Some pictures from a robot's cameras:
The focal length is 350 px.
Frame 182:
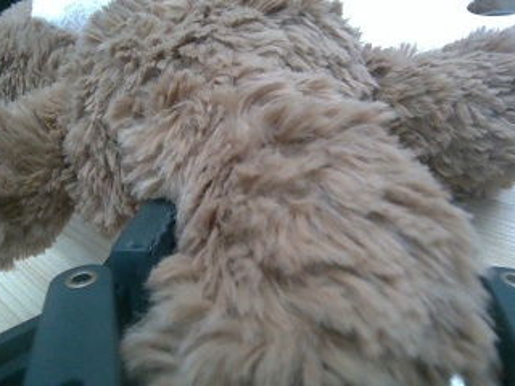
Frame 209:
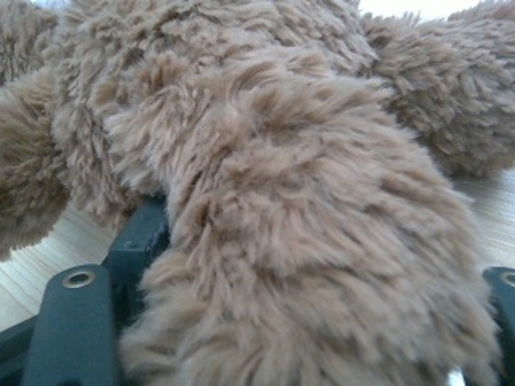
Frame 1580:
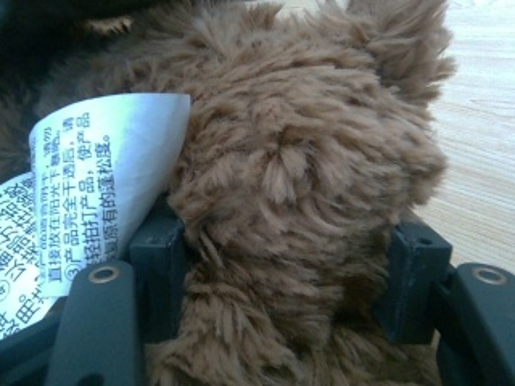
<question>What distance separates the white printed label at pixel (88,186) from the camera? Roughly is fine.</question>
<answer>about 3 inches</answer>
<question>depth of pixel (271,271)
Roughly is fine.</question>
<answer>about 3 inches</answer>
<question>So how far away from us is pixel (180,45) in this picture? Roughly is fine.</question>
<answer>about 4 inches</answer>
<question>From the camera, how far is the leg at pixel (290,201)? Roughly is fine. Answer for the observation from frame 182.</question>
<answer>about 3 inches</answer>
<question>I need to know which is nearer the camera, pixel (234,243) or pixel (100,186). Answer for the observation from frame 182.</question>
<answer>pixel (234,243)</answer>
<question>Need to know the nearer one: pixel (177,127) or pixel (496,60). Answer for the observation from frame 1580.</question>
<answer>pixel (177,127)</answer>
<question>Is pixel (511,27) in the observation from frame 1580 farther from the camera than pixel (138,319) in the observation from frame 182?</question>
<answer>yes</answer>
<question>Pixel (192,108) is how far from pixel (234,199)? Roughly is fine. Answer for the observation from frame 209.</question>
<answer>about 1 inch</answer>
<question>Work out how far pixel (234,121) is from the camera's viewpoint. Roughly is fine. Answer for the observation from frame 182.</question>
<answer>about 3 inches</answer>
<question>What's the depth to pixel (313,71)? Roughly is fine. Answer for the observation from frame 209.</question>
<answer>about 3 inches</answer>
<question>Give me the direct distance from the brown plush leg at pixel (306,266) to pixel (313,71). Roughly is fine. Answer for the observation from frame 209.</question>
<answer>about 2 inches</answer>
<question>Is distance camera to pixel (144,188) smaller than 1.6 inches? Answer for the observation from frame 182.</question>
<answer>no</answer>
